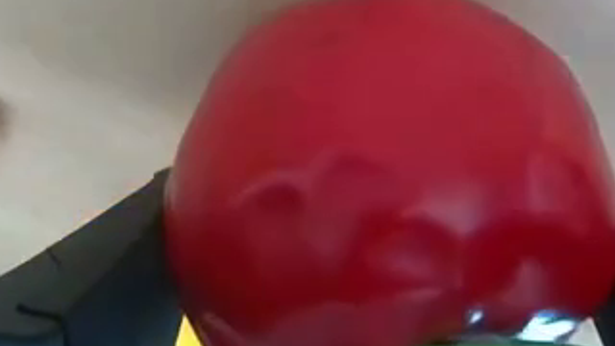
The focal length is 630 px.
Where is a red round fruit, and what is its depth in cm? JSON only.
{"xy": [396, 208], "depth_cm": 7.1}
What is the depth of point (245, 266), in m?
0.075
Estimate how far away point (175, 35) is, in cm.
12.0
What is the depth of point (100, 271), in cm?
7.0
